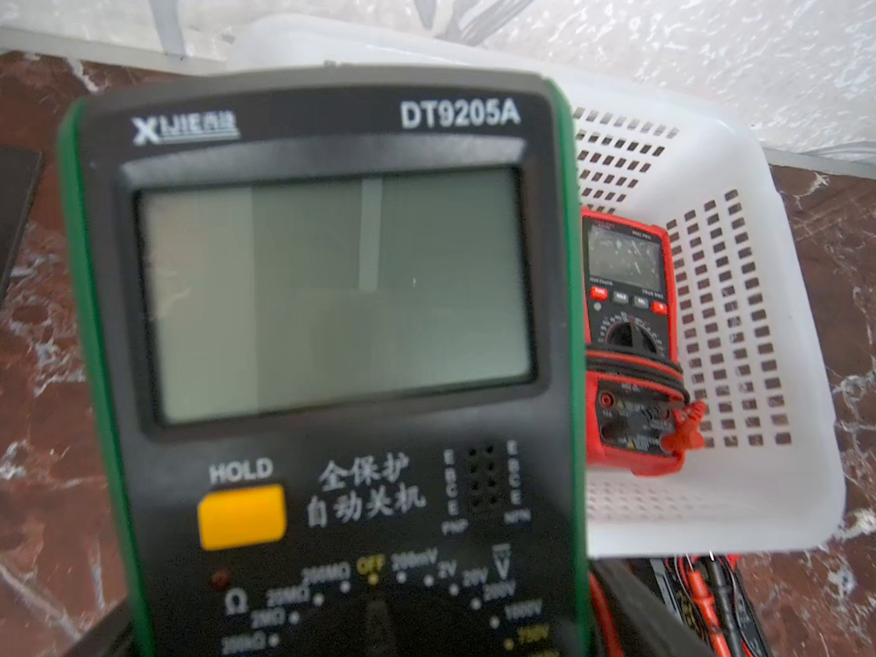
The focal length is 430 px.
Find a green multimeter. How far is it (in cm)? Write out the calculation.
Pixel: (324, 226)
Edge pixels: (96, 412), (581, 390)
Apparent size = sqrt((581 - 96)^2 + (412 - 390)^2) = 485 px
True size ≈ 7.2 cm
Distance from the camera = focal length * true size / apparent size = 430 * 7.2 / 485 = 6.4 cm
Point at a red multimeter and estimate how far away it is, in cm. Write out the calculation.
Pixel: (643, 420)
Edge pixels: (641, 223), (646, 475)
Apparent size = sqrt((646 - 641)^2 + (475 - 223)^2) = 252 px
True size ≈ 17.0 cm
Distance from the camera = focal length * true size / apparent size = 430 * 17.0 / 252 = 29.0 cm
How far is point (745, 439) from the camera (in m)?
0.269
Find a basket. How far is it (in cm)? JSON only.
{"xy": [673, 168], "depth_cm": 31.8}
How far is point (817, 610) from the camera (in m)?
0.328
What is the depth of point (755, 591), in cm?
32.2
